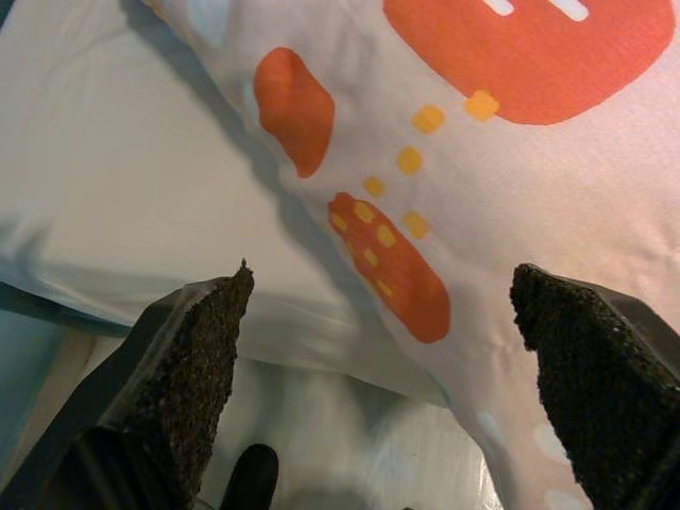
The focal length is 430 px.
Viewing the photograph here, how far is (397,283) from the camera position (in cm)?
17.5

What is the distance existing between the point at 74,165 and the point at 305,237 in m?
0.25

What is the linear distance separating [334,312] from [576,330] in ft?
0.75

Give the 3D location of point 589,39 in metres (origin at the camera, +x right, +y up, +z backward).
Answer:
(0.073, 0.062, -0.125)

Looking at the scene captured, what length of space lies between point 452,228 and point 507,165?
2.6 centimetres

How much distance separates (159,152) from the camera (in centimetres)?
37.4

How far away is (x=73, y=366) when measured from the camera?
85.1 centimetres

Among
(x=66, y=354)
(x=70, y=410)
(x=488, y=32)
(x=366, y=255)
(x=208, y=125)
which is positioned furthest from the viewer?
(x=66, y=354)

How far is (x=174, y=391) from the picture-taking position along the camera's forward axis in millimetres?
69

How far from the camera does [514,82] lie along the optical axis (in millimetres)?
130

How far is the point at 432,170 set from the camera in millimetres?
142

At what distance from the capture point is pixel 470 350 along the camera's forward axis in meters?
0.15

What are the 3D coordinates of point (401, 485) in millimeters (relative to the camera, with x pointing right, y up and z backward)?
(90, -343, -628)

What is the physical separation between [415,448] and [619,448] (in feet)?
2.07

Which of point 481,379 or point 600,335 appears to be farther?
point 481,379

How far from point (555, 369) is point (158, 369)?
0.08 meters

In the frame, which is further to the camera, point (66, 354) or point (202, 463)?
point (66, 354)

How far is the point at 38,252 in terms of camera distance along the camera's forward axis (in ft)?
1.23

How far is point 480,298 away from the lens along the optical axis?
14.1 cm

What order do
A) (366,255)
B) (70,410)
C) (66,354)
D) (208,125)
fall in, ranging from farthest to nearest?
(66,354)
(208,125)
(366,255)
(70,410)

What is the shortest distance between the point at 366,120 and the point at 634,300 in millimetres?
106

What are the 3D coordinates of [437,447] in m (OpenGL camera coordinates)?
(0.144, -0.292, -0.636)

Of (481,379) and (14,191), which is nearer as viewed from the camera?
(481,379)
